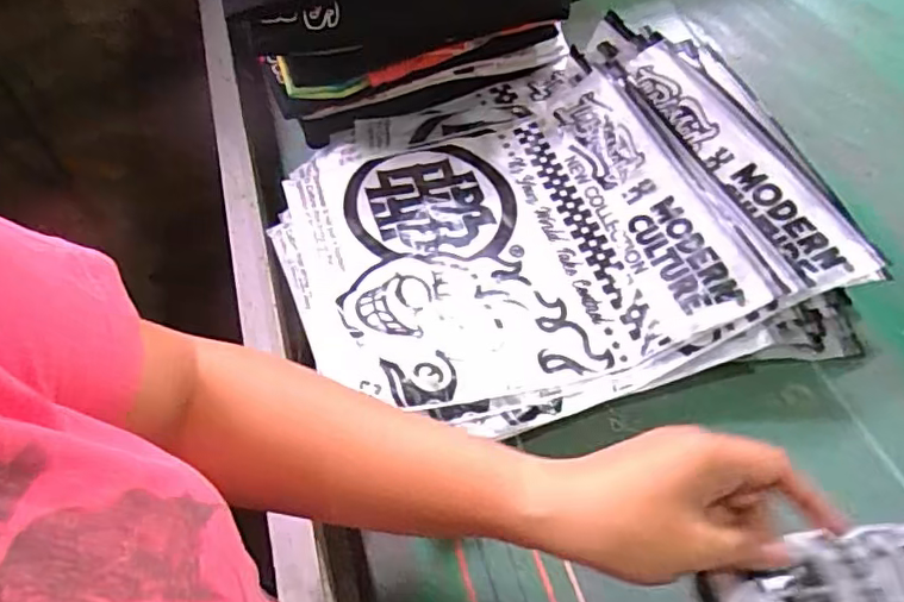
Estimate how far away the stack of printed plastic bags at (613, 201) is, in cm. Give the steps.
Edge pixels: (316, 366), (799, 152)
Actual span ~ 42.5 cm
Span in the image = sqrt((799 - 316)**2 + (366 - 152)**2) = 528 px
Focal length ~ 680 px
Depth = focal length * actual span / span in the image = 680 * 42.5 / 528 = 54.7 cm
